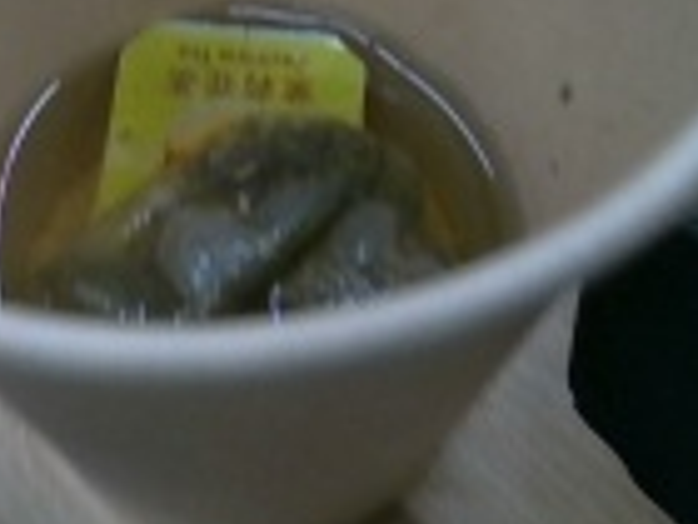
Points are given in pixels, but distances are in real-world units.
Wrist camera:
Q1. How much distance lies between the point at x=501, y=2 and the point at x=620, y=152, point to point? Answer in a sentence.
A1. Taking depth into account, the point at x=501, y=2 and the point at x=620, y=152 are 2.9 centimeters apart.

Q2. How much distance lies between the point at x=371, y=411 and the point at x=82, y=102, point to point? Answer in a sentence.
A2. Taking depth into account, the point at x=371, y=411 and the point at x=82, y=102 are 6.3 centimeters apart.

Q3. How much distance lies between the point at x=620, y=476 and the point at x=52, y=182, point to point? Answer in a sentence.
A3. Taking depth into account, the point at x=620, y=476 and the point at x=52, y=182 are 7.3 centimeters apart.

Q4. distance camera the point at x=620, y=152
Answer in a sentence.
A4. Seen from the camera, the point at x=620, y=152 lies at a depth of 8.6 centimeters.

Q5. Can you tell how far the point at x=181, y=192 is from the camera? Answer in a sentence.
A5. The point at x=181, y=192 appears at a camera distance of 11.4 centimeters.

Q6. camera to the point at x=620, y=476 distance pls
Answer in a sentence.
A6. The distance from the camera to the point at x=620, y=476 comes out to 13.6 centimeters.

Q7. Need to know the nearer one: the point at x=371, y=411 or the point at x=52, y=182. Answer in a sentence.
A7. Of the two, the point at x=371, y=411 and the point at x=52, y=182, the one nearest the camera is the point at x=371, y=411.

